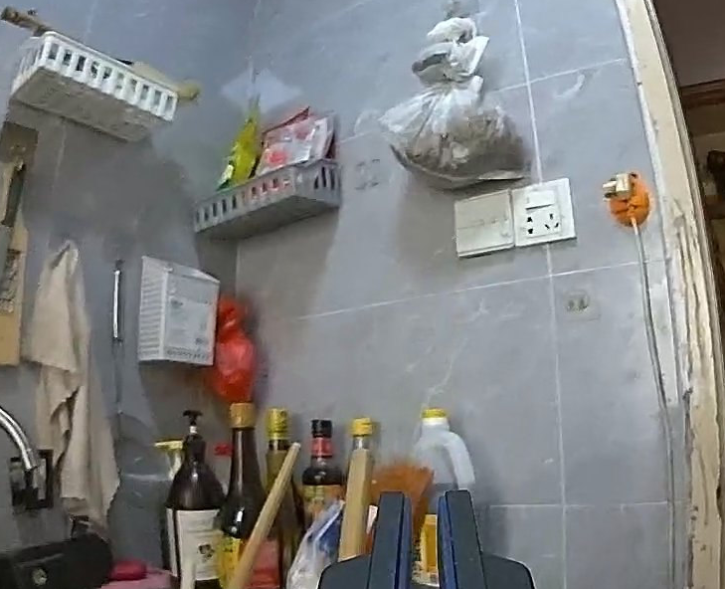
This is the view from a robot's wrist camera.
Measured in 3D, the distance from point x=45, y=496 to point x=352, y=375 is 489 millimeters.
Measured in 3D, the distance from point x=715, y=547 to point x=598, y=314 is 329 millimeters.
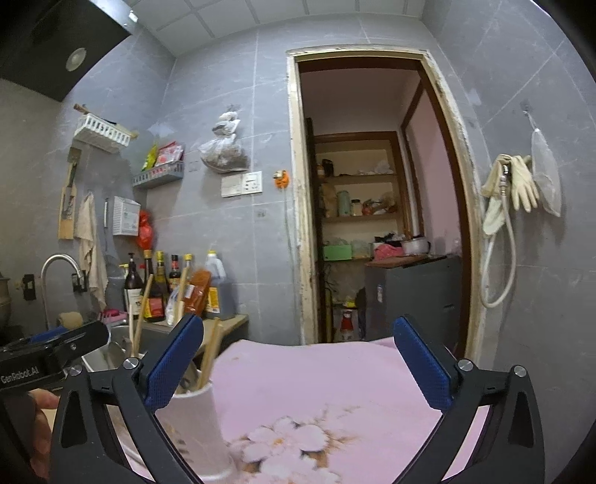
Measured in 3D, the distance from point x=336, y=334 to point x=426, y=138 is 1691 millimeters.
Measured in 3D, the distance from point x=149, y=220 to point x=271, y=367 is 928 millimeters.
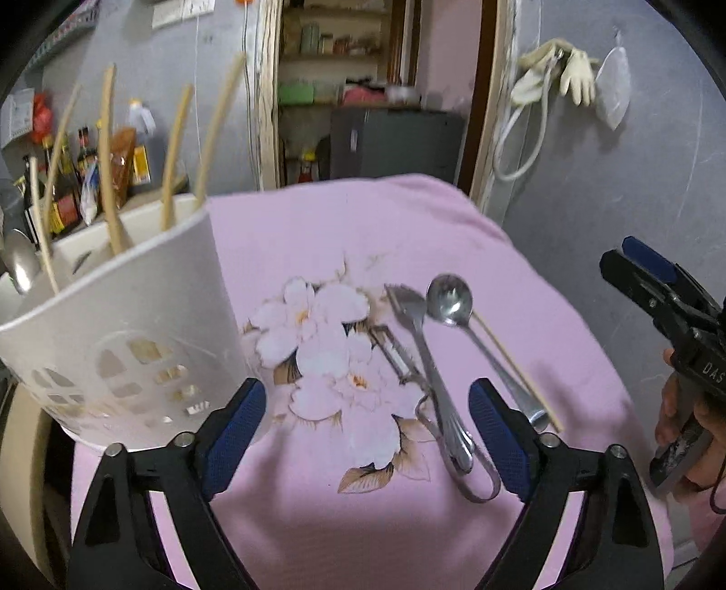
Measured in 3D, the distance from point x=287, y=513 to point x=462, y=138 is 1417 millimeters.
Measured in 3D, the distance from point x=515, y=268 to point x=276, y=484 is 319 millimeters.
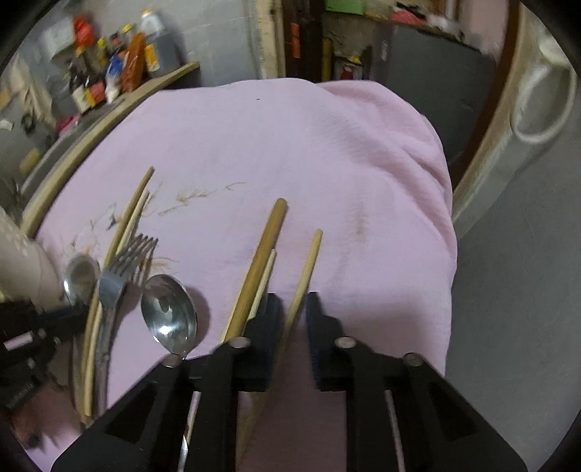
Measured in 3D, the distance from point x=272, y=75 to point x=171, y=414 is 703 millimeters.
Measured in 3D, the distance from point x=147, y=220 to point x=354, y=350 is 171 millimeters.
